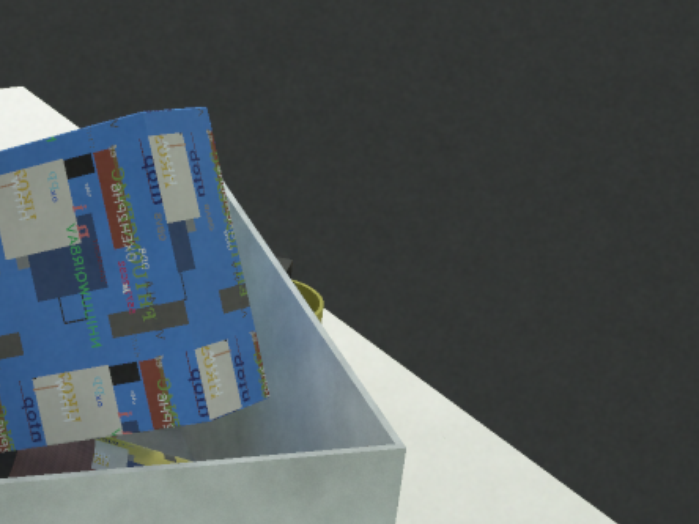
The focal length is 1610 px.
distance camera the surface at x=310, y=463 764 millimeters
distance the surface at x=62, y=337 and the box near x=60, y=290 25 millimeters
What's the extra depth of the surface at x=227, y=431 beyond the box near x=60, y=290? 228 millimeters
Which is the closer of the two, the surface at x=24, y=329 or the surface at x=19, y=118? the surface at x=24, y=329
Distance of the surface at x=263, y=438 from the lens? 986 millimeters
